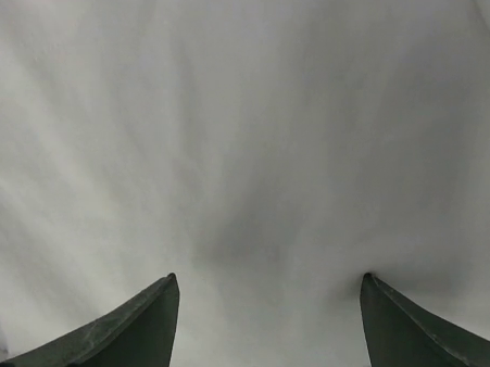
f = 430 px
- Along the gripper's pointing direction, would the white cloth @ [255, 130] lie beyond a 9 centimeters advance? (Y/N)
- N
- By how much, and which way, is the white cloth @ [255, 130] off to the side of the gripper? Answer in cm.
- left by 0.4 centimeters
